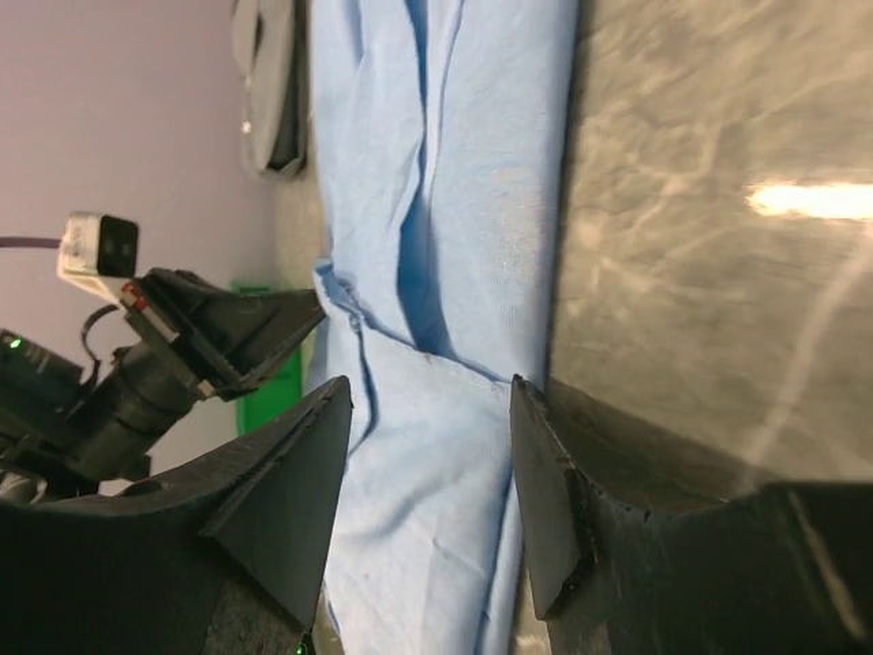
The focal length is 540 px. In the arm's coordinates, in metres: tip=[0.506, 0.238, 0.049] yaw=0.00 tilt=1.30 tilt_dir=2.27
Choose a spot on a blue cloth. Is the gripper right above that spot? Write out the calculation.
Blue cloth: pixel (441, 96)
Going straight down, the gripper lands at: (502, 385)
Error right in the picture ≈ -0.026 m
Error up in the picture ≈ 0.092 m
Picture right, in the arm's axes = (cos(yaw), sin(yaw)) = (cos(0.00), sin(0.00)) = (1.000, 0.000)
Picture up, in the arm's axes = (-sin(yaw), cos(yaw)) = (0.000, 1.000)
Move = error right × picture right + error up × picture up = -0.026 × (1.000, 0.000) + 0.092 × (0.000, 1.000) = (-0.026, 0.092) m
Target = tip + move = (0.506, 0.238) + (-0.026, 0.092) = (0.480, 0.330) m
Length of the move = √((-0.026)² + 0.092²) = 0.096 m
Lined up (within 0.02 m)? 0.096 ≥ 0.02, so no
